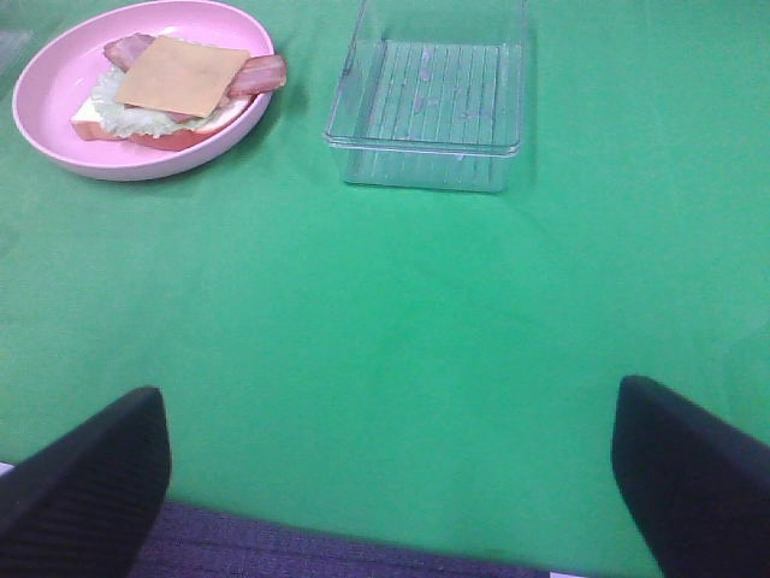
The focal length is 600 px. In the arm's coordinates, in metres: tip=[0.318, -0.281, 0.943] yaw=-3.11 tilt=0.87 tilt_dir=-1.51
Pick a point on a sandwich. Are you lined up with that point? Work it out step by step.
Sandwich: at (170, 90)
Where the gripper would land, going straight down: (387, 531)
Error right in the image: about -0.155 m
Error up in the image: about 0.293 m
Image right, in the arm's axes = (cos(yaw), sin(yaw)) = (cos(-3.11), sin(-3.11)) = (-1.000, -0.032)
Image up, in the arm's axes = (-sin(yaw), cos(yaw)) = (0.032, -1.000)
Move = error right * image right + error up * image up = -0.155 * (-1.000, -0.032) + 0.293 * (0.032, -1.000) = (0.164, -0.288) m
Goal = tip + move = (0.318, -0.281) + (0.164, -0.288) = (0.482, -0.569) m
Distance to move = sqrt(0.164^2 + (-0.288)^2) = 0.331 m
Lined up (within 0.02 m)? 0.331 >= 0.02, so no
